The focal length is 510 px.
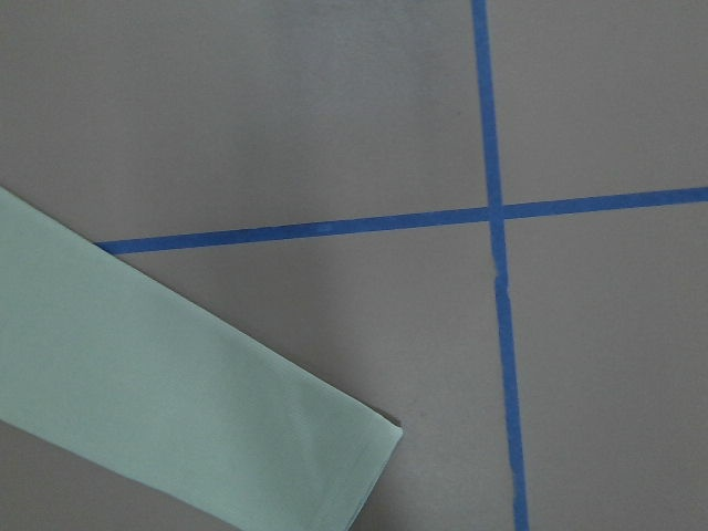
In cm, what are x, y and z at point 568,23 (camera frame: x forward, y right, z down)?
(35.2, 14.7, -16.6)

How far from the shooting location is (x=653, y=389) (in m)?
0.357

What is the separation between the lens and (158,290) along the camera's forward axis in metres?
0.374

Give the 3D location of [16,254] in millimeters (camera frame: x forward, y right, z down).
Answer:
(379, -252, -7)

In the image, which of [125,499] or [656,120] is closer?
[656,120]

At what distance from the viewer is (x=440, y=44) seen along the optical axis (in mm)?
357

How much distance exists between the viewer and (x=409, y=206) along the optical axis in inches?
14.26

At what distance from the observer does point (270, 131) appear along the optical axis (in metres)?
0.366

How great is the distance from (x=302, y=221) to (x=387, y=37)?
0.143 metres

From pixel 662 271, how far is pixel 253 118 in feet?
1.003

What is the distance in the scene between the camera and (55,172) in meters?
0.375

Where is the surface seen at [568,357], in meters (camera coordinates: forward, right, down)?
(0.360, 0.150, 0.066)

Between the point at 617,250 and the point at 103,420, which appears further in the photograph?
the point at 103,420

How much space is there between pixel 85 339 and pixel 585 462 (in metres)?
0.373

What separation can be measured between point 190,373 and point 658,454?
338 mm

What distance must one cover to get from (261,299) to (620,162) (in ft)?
0.883

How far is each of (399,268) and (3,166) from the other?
302mm

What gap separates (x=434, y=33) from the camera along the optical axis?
357 millimetres

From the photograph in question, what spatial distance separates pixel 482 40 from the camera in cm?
35.5

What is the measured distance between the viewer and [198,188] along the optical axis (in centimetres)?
37.0
